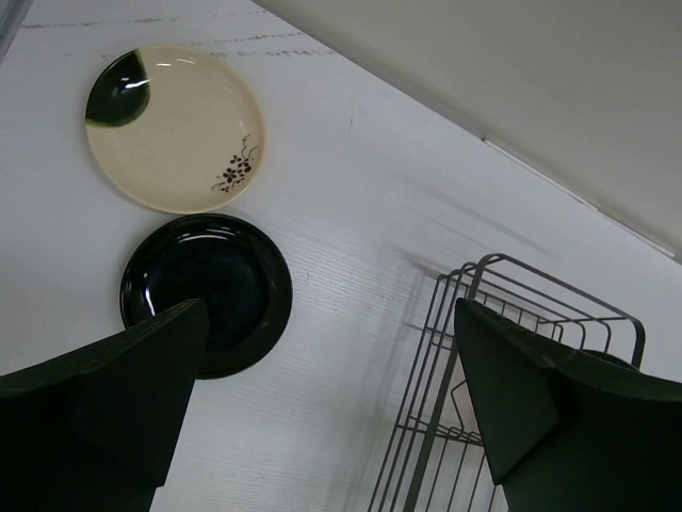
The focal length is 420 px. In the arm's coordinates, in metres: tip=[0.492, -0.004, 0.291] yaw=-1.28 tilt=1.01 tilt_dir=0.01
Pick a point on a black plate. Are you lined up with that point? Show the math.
Black plate: at (214, 258)
Spot straight below the gripper: (225, 297)
Error right in the picture: about -0.011 m
Error up in the picture: about 0.036 m
Picture right, in the arm's axes = (cos(yaw), sin(yaw)) = (cos(-1.28), sin(-1.28)) = (0.287, -0.958)
Picture up, in the arm's axes = (-sin(yaw), cos(yaw)) = (0.958, 0.287)
Move = error right * picture right + error up * picture up = -0.011 * (0.287, -0.958) + 0.036 * (0.958, 0.287) = (0.031, 0.021) m
New position = tip + move = (0.492, -0.004) + (0.031, 0.021) = (0.523, 0.017) m
Length of the move = sqrt(0.031^2 + 0.021^2) = 0.037 m
Lined up (within 0.02 m)? 0.037 >= 0.02, so no
